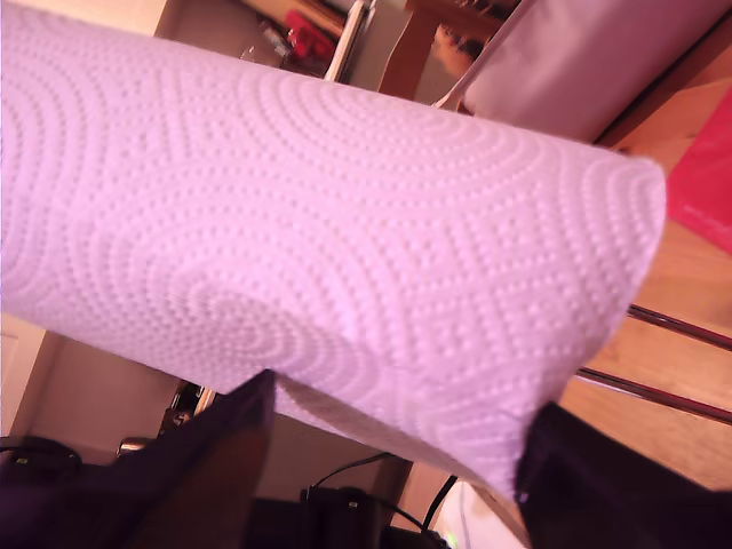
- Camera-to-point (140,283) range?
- 12.2cm.
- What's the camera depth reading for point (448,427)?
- 11.2cm.
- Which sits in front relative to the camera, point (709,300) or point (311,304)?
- Point (311,304).
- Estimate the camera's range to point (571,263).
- 10.2cm.
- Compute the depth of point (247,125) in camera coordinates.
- 12.0cm.
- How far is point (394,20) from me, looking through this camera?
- 202.7cm.
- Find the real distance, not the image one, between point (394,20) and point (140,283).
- 215.7cm.
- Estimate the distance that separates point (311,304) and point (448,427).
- 4.0cm.
